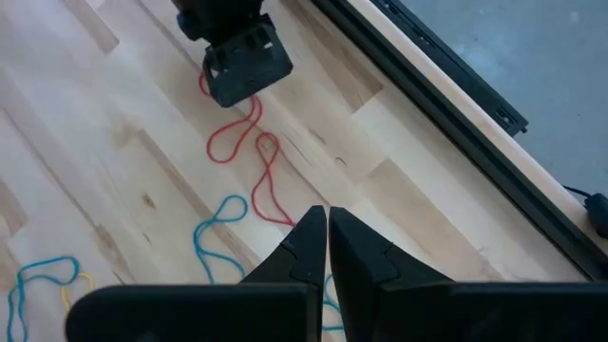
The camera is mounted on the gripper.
From the spot at x=170, y=224, how far is the spot at x=40, y=152?
(1) 19 cm (2) 9 cm
=> (1)
In this picture, how far from the camera is the spot at x=193, y=82?
(1) 24 cm (2) 16 cm (3) 49 cm (4) 34 cm
=> (4)
Between the spot at x=371, y=117 and the spot at x=40, y=152, which is nearer the lens?
(1) the spot at x=40, y=152 (2) the spot at x=371, y=117
=> (2)
What's the depth of the spot at x=170, y=224 in this frame?
(1) 52 cm (2) 22 cm (3) 34 cm (4) 79 cm
=> (3)
Depth reading at the spot at x=578, y=153?
(1) 70 cm (2) 150 cm (3) 102 cm (4) 220 cm
=> (3)
